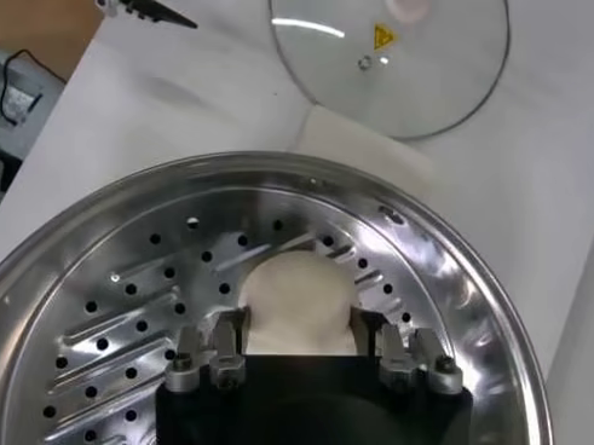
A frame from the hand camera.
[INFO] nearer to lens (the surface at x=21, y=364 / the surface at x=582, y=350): The surface at x=21, y=364.
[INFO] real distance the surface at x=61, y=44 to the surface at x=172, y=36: 85.9 cm.
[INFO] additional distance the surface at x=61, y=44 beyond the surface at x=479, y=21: 55.0 cm.
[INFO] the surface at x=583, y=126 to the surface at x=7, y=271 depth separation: 36.5 cm.
